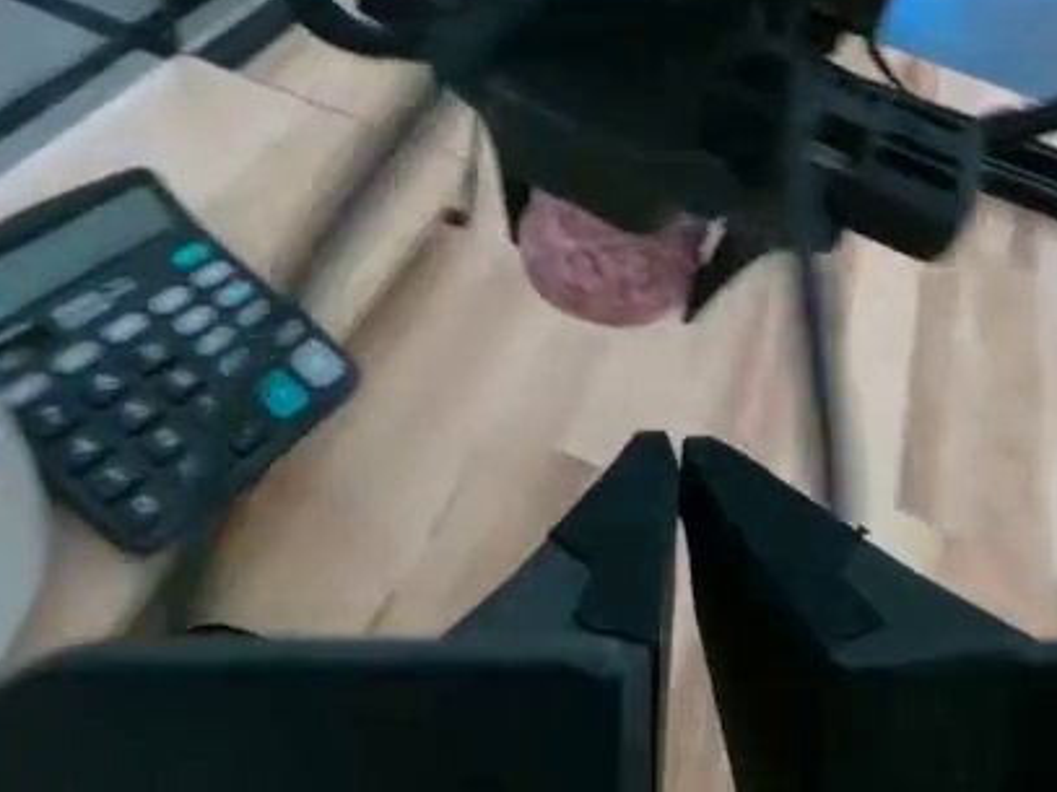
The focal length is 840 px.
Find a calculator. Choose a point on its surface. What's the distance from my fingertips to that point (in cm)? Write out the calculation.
Where the fingertips would meet: at (686, 479), depth: about 11.0 cm
Calculator: at (136, 351), depth: about 34.7 cm
Forward = object depth - fingertip depth = 34.7 - 11.0 = 23.7 cm
Right of the fingertips: about -20.6 cm
Down from the fingertips: about -1.1 cm
Distance = sqrt(forward^2 + right^2 + down^2) = sqrt(23.7^2 + (-20.6)^2 + (-1.1)^2) = 31.4 cm
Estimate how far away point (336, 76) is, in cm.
63.0
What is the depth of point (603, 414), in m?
0.482
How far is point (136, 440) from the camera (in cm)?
33.1
